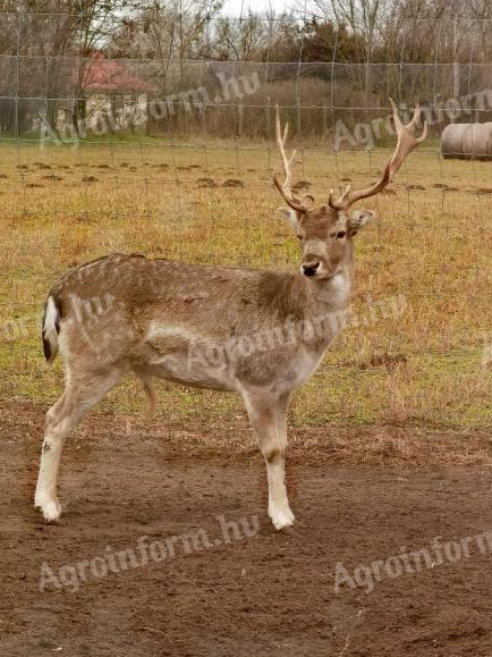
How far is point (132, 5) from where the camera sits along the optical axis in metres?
23.6

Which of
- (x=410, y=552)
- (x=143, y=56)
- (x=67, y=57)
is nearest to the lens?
(x=410, y=552)

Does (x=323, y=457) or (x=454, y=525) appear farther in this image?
(x=323, y=457)

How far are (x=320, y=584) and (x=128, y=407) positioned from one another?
351cm

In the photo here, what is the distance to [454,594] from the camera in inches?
227

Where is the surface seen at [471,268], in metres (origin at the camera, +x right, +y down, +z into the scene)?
(2.64, -0.70, 13.67)

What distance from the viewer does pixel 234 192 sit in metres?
18.3

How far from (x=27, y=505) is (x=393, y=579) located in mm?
2271

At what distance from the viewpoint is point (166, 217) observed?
52.2ft

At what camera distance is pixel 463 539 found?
257 inches

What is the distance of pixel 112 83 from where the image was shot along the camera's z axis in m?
18.1

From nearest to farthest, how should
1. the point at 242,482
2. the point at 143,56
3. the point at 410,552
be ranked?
the point at 410,552 < the point at 242,482 < the point at 143,56

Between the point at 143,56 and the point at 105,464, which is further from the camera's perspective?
the point at 143,56

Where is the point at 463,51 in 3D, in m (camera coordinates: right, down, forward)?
(3.25, -4.14, 17.47)

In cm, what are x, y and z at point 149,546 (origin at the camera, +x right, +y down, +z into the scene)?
(-53, 118, 632)

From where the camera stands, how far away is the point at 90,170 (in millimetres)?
21510

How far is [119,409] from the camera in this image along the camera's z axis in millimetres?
9014

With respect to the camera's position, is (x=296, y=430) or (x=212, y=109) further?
(x=212, y=109)

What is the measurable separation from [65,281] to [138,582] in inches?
78.4

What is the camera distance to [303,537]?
257 inches

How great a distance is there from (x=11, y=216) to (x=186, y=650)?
38.9 feet

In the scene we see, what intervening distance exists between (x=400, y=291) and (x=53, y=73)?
21.0 ft

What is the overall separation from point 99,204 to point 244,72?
2.83 meters
